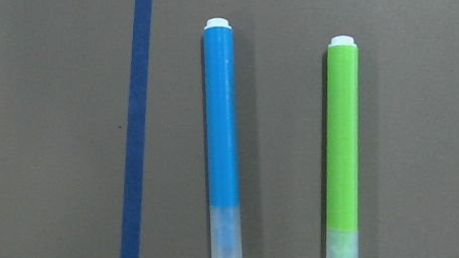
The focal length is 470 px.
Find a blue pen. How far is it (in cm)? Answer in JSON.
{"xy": [218, 35], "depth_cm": 25.2}
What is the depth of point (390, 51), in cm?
25.6
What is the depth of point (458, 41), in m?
0.255
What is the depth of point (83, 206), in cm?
25.5
